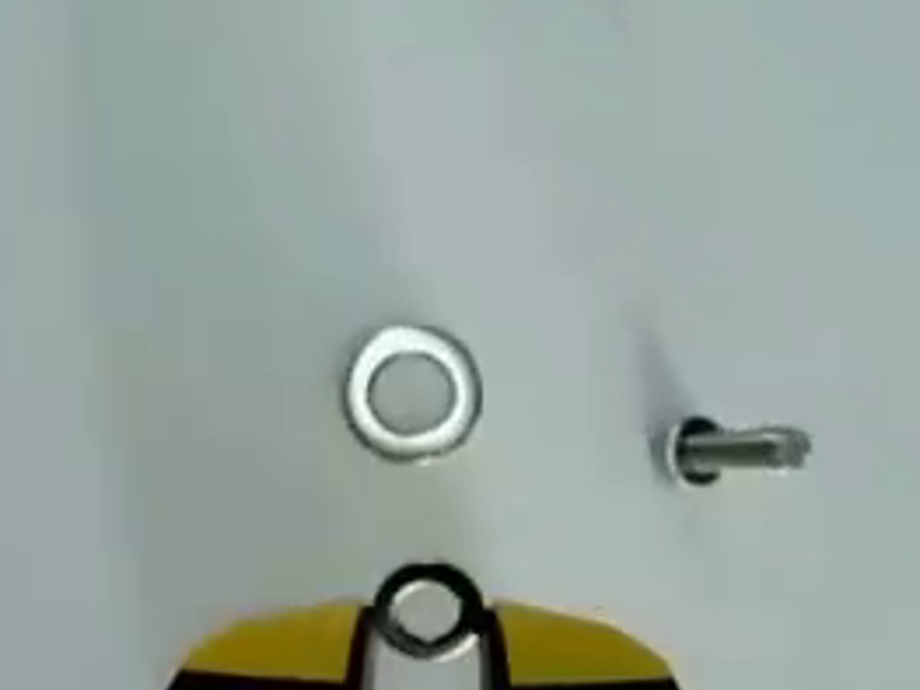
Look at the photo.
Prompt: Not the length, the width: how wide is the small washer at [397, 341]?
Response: 0.034 metres

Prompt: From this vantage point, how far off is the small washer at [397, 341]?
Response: 0.193 metres

